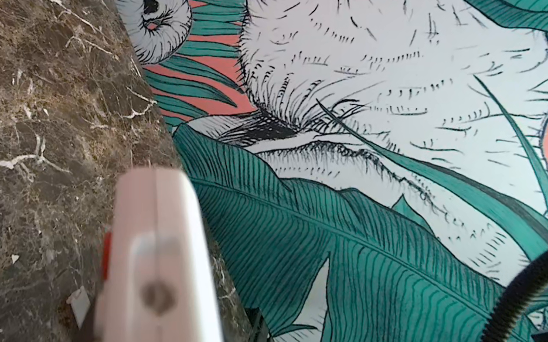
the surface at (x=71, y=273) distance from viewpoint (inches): 14
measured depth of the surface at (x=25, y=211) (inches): 12
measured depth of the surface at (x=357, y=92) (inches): 31
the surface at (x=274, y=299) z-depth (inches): 33
